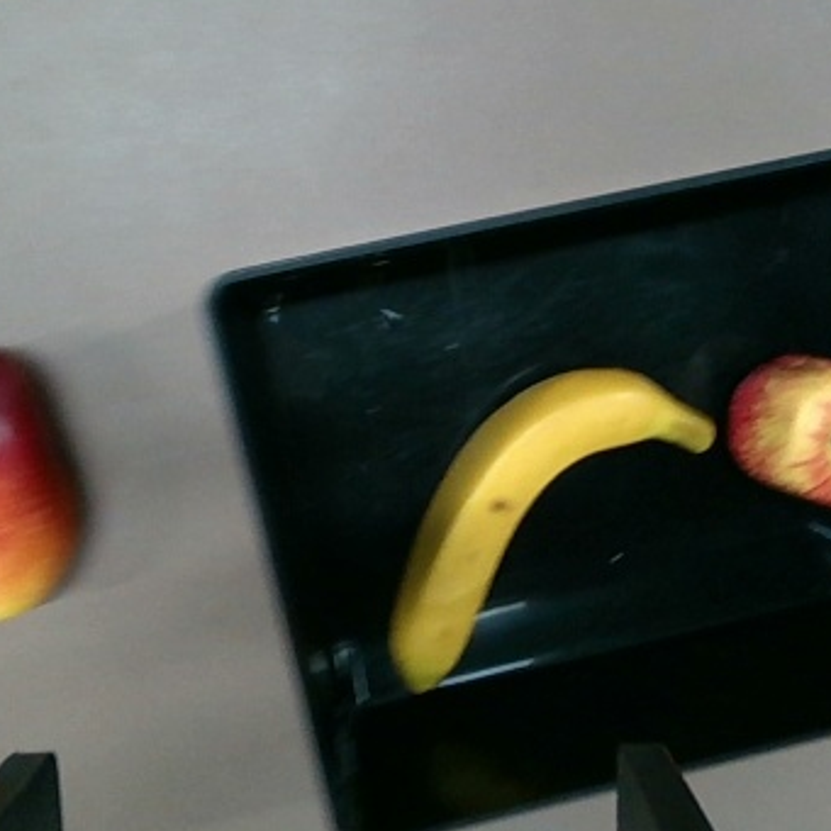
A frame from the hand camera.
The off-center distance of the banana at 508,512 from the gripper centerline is 0.06 m right.
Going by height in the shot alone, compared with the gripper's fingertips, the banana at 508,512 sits higher.
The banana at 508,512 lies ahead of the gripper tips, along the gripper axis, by 0.27 m.
